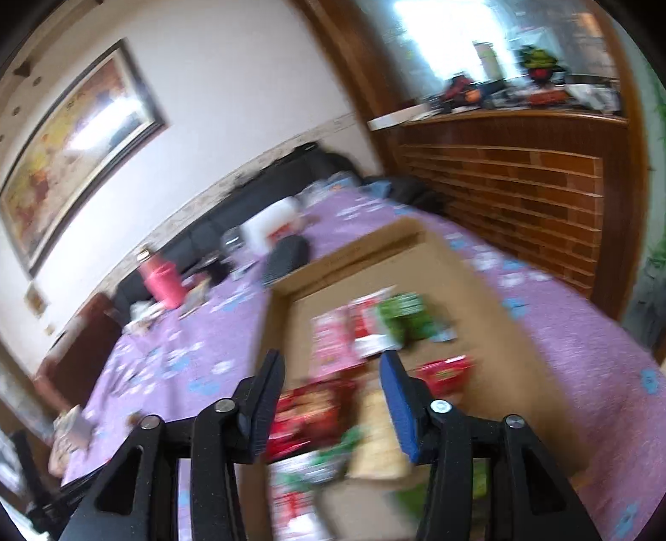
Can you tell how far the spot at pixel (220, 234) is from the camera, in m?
1.448 metres
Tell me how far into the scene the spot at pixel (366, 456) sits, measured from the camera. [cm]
13.5 centimetres
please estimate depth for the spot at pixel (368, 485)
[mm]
124 millimetres
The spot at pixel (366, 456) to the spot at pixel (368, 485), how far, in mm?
21 millimetres
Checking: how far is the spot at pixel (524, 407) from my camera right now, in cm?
11.7 centimetres
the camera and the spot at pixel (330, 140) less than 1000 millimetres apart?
no
